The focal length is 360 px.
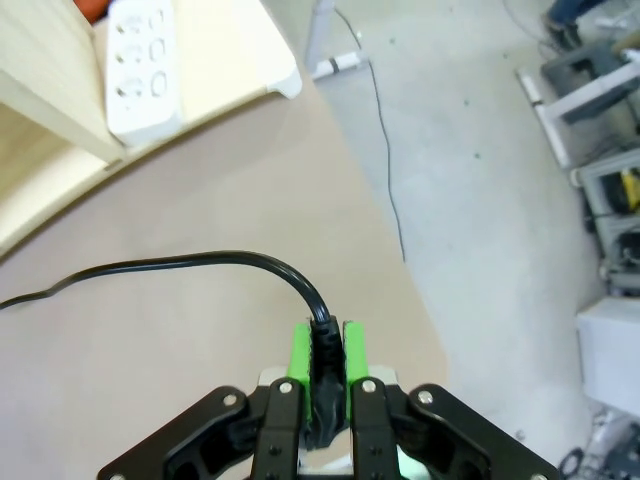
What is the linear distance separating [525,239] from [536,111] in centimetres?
64.4

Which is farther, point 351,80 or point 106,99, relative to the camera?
point 351,80

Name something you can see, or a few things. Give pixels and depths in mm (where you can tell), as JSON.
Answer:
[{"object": "counter", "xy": [201, 331], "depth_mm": 382}, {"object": "cable", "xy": [181, 262]}]

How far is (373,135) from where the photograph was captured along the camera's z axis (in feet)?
4.41

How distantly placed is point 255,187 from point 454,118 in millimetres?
1279

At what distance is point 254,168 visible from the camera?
1.289ft

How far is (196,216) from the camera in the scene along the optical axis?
0.38 m

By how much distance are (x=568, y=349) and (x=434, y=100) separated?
132.5 centimetres

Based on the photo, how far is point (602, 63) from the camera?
1.12m

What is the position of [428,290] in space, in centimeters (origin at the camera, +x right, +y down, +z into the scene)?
(41.3, 15.6, 133.9)

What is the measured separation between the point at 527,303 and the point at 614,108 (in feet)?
4.62

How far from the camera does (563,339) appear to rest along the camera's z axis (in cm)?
142.0

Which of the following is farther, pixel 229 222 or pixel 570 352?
pixel 570 352

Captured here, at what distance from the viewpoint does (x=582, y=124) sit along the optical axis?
4.908 feet

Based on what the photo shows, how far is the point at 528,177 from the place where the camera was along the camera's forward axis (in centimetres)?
142.6

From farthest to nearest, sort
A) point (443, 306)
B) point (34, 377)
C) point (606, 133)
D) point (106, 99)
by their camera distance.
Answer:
point (606, 133) → point (443, 306) → point (34, 377) → point (106, 99)

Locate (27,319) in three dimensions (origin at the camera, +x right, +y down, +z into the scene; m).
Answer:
(-0.377, 0.090, 0.353)

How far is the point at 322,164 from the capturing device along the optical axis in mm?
403
